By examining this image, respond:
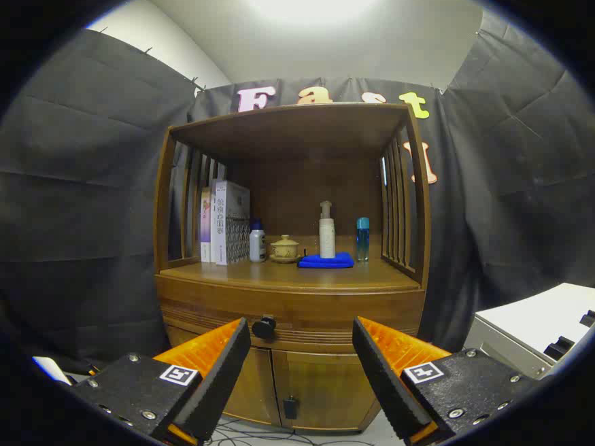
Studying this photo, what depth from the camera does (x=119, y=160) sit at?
754 mm

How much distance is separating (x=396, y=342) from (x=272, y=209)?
2.187 feet

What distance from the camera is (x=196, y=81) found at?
1.29 meters

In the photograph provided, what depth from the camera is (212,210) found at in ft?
1.93

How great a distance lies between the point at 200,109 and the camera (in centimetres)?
128.3

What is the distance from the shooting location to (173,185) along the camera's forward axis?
3.414 feet

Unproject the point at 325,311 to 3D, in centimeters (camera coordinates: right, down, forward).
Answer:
(4.6, 17.0, 34.4)

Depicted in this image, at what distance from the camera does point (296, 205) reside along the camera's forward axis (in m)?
0.72

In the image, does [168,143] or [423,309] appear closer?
[423,309]

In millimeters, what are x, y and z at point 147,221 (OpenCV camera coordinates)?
(-720, -13, 900)

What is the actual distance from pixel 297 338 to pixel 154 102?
4.836ft

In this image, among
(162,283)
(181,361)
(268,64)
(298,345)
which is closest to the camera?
(181,361)

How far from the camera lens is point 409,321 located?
315mm

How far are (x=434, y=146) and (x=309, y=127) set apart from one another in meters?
0.99

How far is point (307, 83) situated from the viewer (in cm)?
125.3

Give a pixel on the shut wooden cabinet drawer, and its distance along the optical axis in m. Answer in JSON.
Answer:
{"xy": [294, 307], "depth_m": 0.353}

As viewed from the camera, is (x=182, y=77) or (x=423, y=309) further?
(x=182, y=77)

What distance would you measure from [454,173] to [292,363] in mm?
1257
